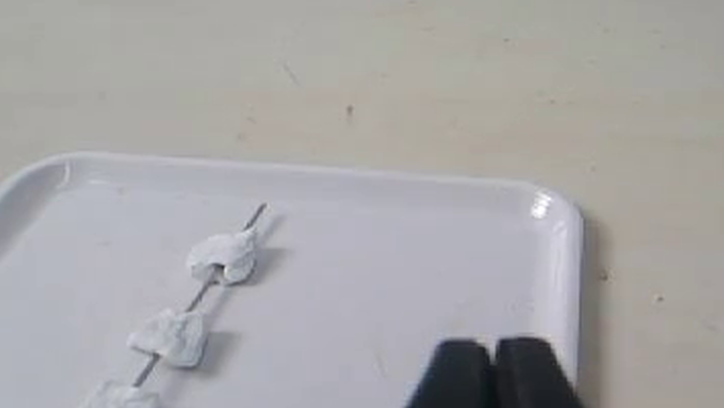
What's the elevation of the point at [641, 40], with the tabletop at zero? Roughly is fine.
It's 0 centimetres up.
